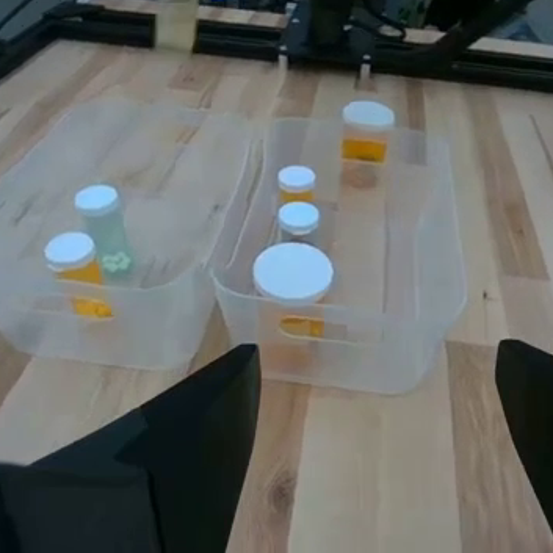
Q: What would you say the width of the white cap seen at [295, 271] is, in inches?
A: 1.7 inches
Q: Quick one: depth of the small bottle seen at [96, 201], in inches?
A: 12.8 inches
